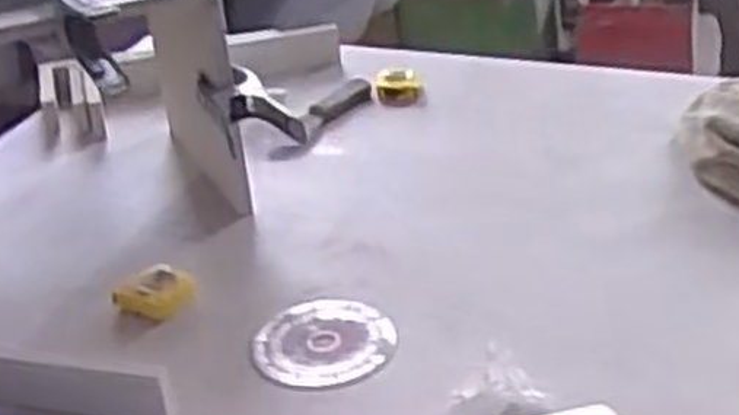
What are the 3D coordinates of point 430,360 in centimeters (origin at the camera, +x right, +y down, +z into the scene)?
(5.2, 13.1, 99.4)

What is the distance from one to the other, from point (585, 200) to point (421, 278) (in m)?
0.232

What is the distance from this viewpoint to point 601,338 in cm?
98.3

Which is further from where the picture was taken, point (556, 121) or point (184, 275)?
point (556, 121)

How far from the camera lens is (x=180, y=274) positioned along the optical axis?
1163mm

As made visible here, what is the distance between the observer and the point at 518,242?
1171 mm

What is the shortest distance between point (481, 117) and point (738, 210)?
15.25 inches

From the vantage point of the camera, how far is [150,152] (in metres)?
1.441

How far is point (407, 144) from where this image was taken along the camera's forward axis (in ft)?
4.611

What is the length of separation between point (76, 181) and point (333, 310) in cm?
44.3

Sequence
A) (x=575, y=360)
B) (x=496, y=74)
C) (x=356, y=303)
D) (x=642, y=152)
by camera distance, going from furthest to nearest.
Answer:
(x=496, y=74) > (x=642, y=152) > (x=356, y=303) > (x=575, y=360)

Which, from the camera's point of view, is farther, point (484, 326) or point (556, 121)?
point (556, 121)

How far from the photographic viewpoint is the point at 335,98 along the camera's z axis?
1.591 m

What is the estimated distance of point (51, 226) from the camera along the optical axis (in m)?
1.297

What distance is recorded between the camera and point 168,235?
124.8cm

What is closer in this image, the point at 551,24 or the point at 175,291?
the point at 175,291

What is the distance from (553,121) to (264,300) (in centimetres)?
48.9

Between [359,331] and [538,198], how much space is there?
299mm

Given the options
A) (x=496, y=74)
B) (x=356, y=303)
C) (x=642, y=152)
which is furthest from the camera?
(x=496, y=74)

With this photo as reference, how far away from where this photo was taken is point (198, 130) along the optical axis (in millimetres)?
1689

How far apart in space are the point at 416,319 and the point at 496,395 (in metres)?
0.168

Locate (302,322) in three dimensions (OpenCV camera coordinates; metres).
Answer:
(-0.061, 0.106, 1.082)

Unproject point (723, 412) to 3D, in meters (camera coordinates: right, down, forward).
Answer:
(0.284, 0.165, 0.910)
